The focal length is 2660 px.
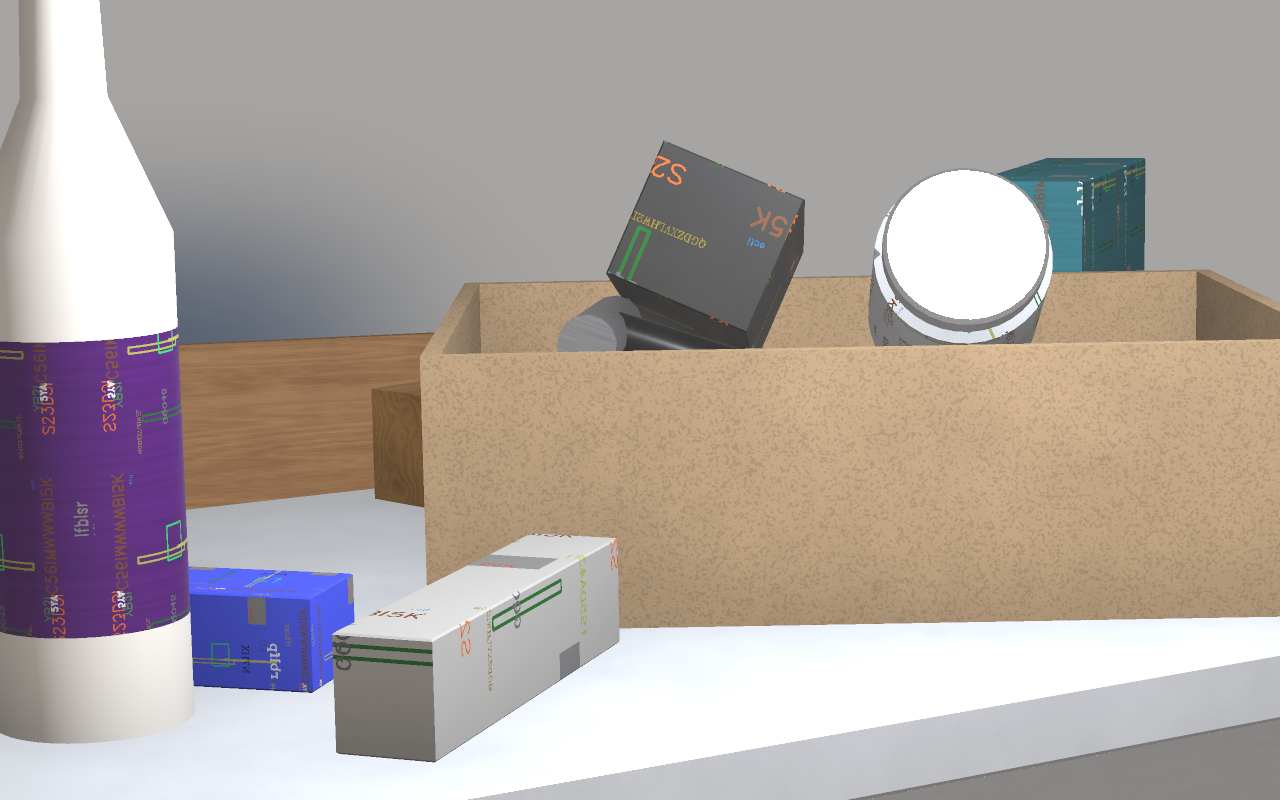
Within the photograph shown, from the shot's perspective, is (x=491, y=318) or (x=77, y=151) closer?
(x=77, y=151)

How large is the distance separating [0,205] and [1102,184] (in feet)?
2.447

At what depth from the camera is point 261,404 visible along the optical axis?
2.850 meters

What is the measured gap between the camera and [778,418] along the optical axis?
3.738 ft

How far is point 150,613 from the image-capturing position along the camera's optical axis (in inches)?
39.10

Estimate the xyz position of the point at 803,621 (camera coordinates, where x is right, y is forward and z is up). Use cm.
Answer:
(7.1, 115.3, -9.6)

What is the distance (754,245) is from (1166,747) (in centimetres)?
325.5

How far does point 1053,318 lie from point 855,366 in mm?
320

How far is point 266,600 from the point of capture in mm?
1053

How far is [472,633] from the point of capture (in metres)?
0.980

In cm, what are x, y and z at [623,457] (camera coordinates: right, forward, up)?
(-0.7, 114.2, -2.5)

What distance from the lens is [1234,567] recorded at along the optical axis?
3.771 ft

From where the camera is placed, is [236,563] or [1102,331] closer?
[236,563]

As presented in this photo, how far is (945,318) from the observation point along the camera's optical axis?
123.4cm

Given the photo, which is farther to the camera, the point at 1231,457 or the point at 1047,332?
the point at 1047,332

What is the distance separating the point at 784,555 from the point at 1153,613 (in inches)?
6.37

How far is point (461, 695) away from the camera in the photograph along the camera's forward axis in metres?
0.973
